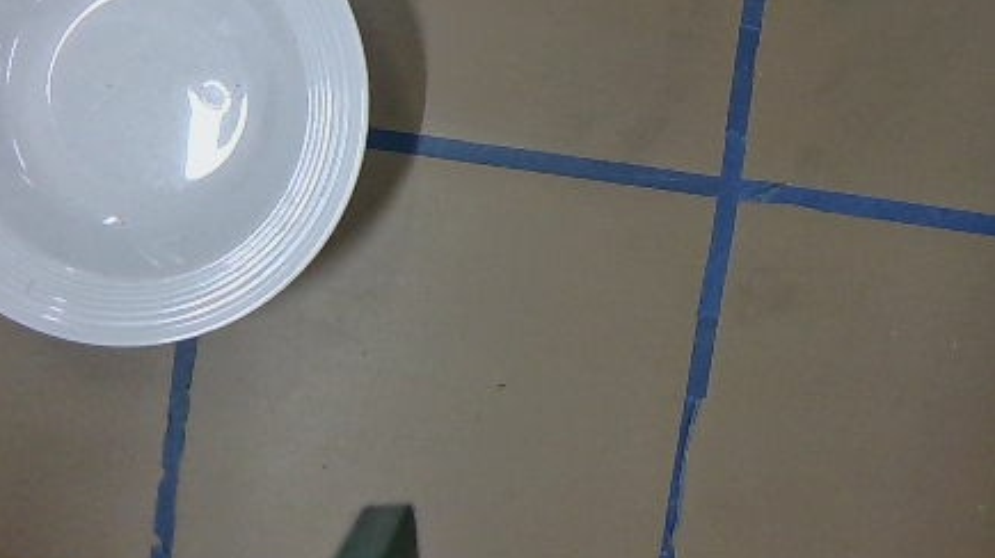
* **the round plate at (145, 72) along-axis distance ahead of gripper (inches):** 13.5
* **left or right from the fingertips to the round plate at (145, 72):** left
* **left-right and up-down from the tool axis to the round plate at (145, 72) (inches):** left 9.9 and up 2.0
